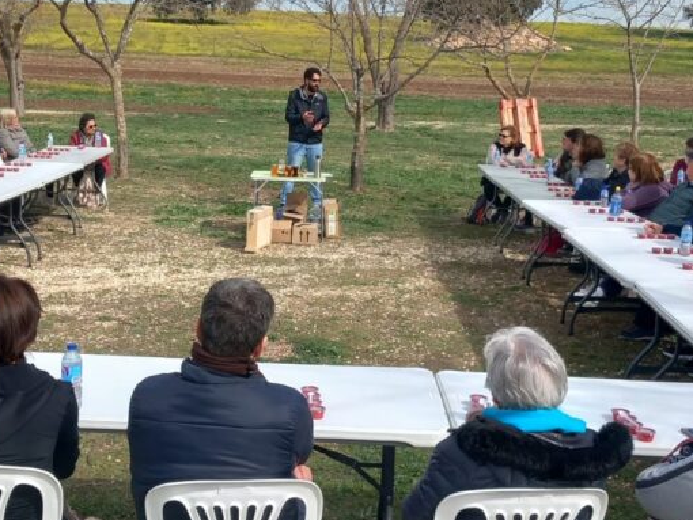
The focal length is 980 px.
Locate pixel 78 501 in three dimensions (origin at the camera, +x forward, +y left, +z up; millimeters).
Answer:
(4078, 1131, -1018)

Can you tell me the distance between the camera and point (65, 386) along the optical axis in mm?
2724

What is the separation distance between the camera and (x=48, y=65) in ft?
107

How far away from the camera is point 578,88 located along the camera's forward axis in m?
33.3

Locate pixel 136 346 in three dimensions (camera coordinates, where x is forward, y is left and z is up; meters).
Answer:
(6.28, 1.36, -0.56)

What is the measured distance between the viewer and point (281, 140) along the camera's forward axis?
1830cm

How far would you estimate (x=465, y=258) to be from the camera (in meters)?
9.36

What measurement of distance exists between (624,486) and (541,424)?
217 cm

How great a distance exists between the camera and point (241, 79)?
3107cm

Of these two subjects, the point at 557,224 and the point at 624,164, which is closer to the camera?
the point at 557,224

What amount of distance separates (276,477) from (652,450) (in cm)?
124

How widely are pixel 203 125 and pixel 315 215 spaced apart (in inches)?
428

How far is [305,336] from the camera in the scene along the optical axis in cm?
669

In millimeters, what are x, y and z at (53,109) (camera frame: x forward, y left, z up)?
(22869, 6962, 3585)

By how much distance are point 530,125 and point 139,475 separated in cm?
1408

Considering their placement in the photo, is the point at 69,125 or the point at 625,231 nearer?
the point at 625,231

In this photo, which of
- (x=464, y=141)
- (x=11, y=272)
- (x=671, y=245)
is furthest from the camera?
(x=464, y=141)

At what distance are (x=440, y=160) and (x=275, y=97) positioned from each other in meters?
12.2

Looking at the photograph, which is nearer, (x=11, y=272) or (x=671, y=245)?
(x=671, y=245)

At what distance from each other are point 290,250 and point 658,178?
3377 millimetres

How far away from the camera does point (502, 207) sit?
440 inches

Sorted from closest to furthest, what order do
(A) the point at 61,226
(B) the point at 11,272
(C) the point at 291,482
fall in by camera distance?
1. (C) the point at 291,482
2. (B) the point at 11,272
3. (A) the point at 61,226

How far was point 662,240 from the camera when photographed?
694 cm
